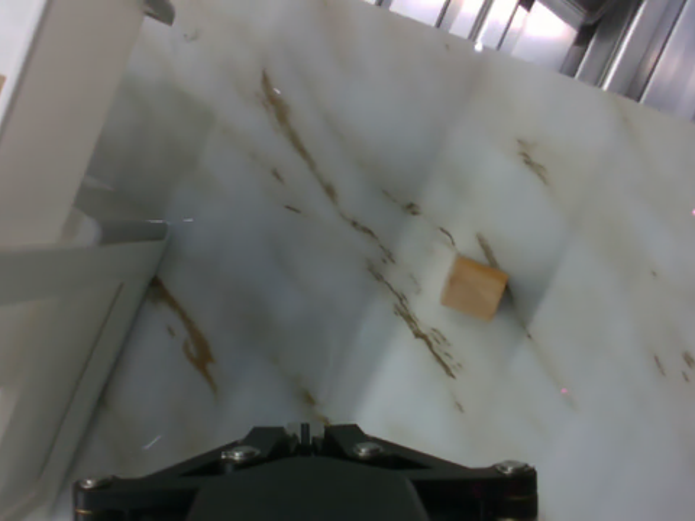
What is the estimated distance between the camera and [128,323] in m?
0.440

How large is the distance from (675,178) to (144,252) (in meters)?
0.323

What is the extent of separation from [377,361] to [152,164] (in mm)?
198

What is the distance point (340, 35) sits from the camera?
413mm

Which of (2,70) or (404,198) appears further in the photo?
(404,198)

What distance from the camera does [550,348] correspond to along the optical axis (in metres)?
0.410

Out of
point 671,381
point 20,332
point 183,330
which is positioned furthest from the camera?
point 183,330

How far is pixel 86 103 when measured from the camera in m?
0.301

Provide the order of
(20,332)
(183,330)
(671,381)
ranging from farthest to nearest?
(183,330) > (671,381) > (20,332)

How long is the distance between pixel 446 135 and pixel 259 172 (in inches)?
4.79

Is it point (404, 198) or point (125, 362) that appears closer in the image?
point (404, 198)

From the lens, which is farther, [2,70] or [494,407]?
[494,407]

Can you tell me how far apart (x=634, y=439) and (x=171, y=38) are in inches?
15.19

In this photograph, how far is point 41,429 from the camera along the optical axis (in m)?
0.403

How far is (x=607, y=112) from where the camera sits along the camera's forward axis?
0.396m

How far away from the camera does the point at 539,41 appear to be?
0.400 m

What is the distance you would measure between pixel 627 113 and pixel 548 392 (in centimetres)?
17.4

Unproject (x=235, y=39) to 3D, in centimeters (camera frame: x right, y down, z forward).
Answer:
(-7.3, -14.3, 42.1)

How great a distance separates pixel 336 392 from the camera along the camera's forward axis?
0.428 meters

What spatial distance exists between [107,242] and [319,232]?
13.3cm

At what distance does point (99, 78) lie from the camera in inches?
11.92

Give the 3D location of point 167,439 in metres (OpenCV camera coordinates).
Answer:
(-0.124, 0.123, 0.445)

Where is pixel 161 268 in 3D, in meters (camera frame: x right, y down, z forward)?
(-0.126, 0.005, 0.438)
